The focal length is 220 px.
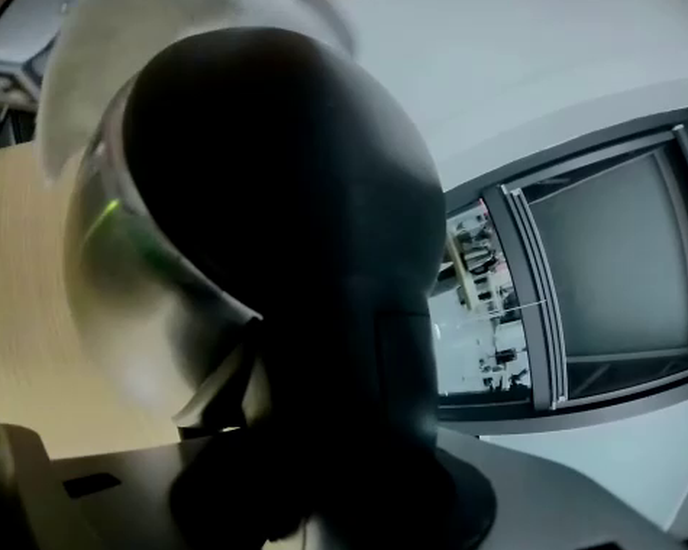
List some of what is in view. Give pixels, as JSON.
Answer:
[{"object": "rounded steel-bodied kettle", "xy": [138, 278]}]

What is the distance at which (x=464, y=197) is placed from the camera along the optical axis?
2.450 feet

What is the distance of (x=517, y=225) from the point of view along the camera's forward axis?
65.0 centimetres

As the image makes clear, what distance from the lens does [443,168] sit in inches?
23.41

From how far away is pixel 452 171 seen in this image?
2.051ft

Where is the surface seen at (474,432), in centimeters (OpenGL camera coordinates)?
(56.4, -64.0, -70.6)

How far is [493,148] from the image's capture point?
1.711 feet

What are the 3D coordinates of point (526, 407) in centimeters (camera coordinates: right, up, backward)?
(75.5, -50.5, -64.4)

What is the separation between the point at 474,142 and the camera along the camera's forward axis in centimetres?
48.8

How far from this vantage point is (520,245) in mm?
650

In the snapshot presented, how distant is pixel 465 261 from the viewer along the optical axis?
5.468ft
